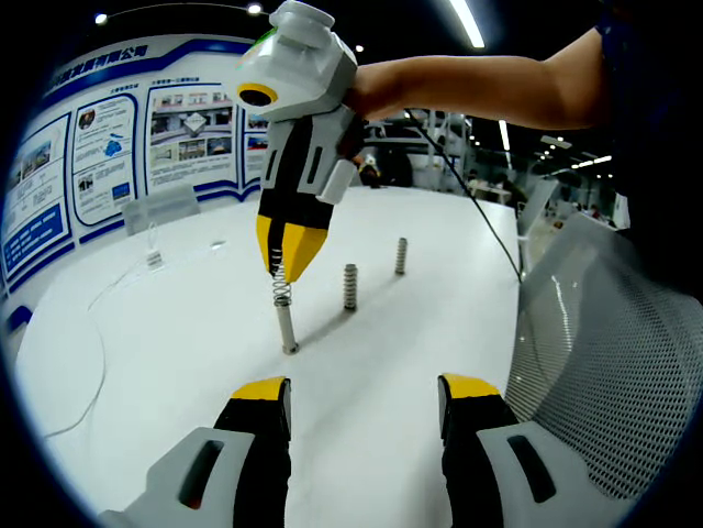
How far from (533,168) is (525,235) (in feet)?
12.894

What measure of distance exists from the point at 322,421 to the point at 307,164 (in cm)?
18.3

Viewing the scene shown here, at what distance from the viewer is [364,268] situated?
0.380 m

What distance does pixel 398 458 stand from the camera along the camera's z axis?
0.118 m

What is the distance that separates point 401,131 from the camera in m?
2.343

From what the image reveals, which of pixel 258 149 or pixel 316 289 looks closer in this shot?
pixel 316 289

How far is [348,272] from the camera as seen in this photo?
247 millimetres

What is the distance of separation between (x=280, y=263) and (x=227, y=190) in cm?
231.3

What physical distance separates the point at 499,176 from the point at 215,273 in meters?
4.649

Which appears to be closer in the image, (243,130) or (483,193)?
(243,130)

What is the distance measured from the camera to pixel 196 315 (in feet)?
0.799

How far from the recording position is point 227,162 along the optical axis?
184.2cm

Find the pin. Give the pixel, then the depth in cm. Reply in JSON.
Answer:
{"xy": [287, 328], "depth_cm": 19.3}

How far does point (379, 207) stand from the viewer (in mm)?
888

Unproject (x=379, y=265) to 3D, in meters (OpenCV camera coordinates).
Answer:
(0.035, -0.008, 0.392)

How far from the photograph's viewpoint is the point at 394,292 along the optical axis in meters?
0.316

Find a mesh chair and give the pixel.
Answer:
(593, 364)

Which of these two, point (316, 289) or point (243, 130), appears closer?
point (316, 289)

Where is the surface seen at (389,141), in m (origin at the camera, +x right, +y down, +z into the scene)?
(0.336, -1.413, 2.264)
